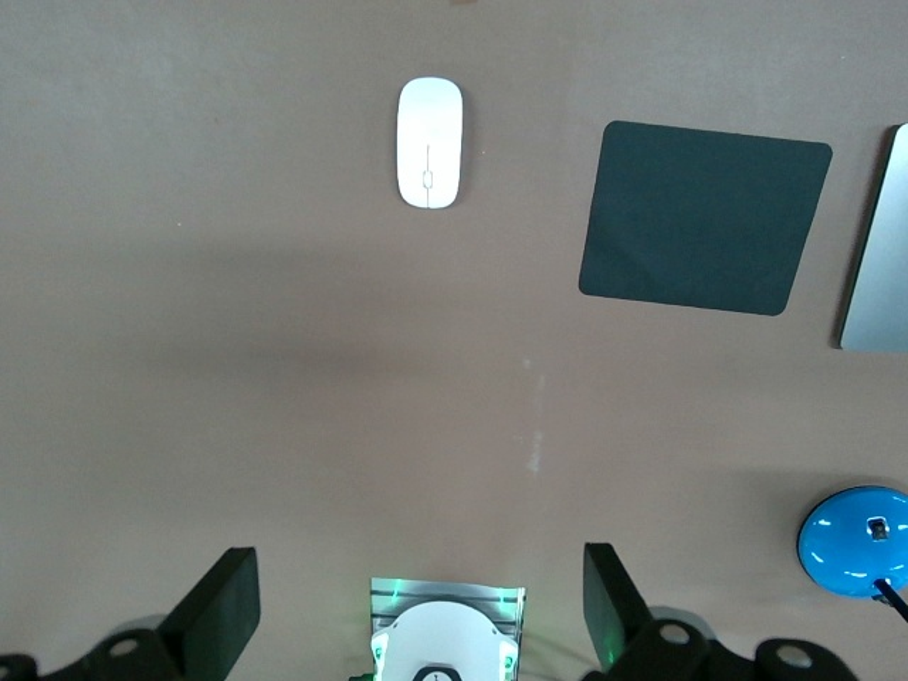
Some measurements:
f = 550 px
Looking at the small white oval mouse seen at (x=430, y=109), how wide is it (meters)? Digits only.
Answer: 0.056
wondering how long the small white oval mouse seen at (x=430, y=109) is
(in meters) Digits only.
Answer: 0.112
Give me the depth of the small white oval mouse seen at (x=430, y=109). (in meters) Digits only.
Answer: 0.482
